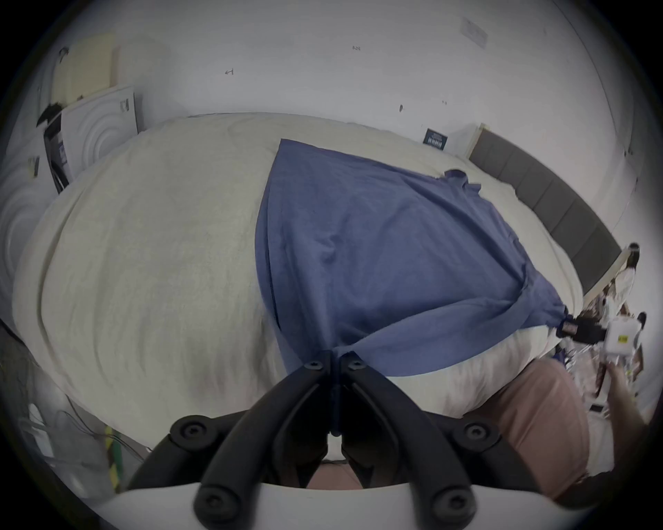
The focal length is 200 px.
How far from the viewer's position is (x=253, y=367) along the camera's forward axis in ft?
0.433

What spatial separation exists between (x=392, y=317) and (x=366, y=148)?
0.520m

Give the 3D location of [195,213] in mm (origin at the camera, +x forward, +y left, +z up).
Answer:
(214, 181, 69)

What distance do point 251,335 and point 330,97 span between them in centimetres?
116.9

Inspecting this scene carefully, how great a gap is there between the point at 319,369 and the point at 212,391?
100 mm

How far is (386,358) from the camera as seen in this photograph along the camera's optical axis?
0.150 m

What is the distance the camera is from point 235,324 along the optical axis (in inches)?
5.82

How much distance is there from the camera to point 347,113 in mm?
882

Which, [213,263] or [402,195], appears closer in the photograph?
[213,263]

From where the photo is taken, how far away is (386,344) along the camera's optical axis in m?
0.152

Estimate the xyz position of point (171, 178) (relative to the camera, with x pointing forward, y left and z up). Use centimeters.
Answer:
(25.7, 29.3, 16.0)

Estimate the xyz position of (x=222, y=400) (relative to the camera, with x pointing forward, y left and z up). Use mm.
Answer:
(110, 82, -101)

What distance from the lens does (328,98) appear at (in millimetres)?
811

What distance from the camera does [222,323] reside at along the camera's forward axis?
145 millimetres

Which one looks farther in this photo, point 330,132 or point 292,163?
point 330,132

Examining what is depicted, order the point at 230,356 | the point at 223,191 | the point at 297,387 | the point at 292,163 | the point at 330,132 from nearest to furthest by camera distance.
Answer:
the point at 297,387, the point at 230,356, the point at 223,191, the point at 292,163, the point at 330,132

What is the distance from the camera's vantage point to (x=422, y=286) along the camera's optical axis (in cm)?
21.4

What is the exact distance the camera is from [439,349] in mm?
166

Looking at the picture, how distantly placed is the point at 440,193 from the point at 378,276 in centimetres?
30.7

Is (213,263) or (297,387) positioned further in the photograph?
(213,263)

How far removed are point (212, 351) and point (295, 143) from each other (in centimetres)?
43.3

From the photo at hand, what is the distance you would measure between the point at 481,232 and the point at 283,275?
0.377 meters

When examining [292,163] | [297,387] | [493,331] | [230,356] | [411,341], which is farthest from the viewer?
[292,163]
